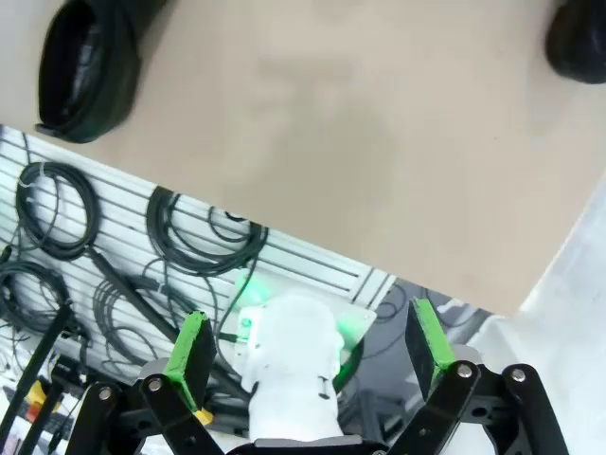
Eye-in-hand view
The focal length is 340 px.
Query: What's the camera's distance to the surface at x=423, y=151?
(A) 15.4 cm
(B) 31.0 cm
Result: (B) 31.0 cm
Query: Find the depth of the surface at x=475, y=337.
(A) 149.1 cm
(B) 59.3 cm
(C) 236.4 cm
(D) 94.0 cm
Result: (A) 149.1 cm
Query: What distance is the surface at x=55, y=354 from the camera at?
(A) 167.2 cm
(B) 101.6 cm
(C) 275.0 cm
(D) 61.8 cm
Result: (D) 61.8 cm
